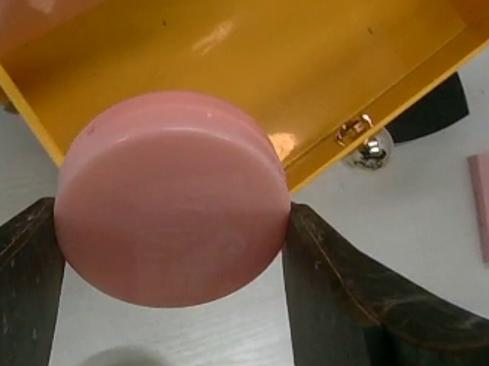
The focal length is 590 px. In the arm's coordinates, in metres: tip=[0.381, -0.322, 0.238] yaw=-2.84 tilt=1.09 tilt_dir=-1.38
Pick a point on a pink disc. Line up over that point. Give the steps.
Pink disc: pixel (172, 204)
Where the gripper would land: (174, 215)
Error right in the image ≈ -0.004 m
Error up in the image ≈ 0.001 m
Image right, in the arm's axes = (cos(yaw), sin(yaw)) = (cos(-2.84), sin(-2.84)) = (-0.955, -0.297)
Image up, in the arm's axes = (-sin(yaw), cos(yaw)) = (0.297, -0.955)
Move = error right × image right + error up × image up = -0.004 × (-0.955, -0.297) + 0.001 × (0.297, -0.955) = (0.004, 0.000) m
Target = tip + move = (0.381, -0.322) + (0.004, 0.000) = (0.385, -0.322) m
Distance to move = √(0.004² + 0.000²) = 0.004 m
Lined up before moving (within 0.02 m)? 0.004 < 0.02, so yes
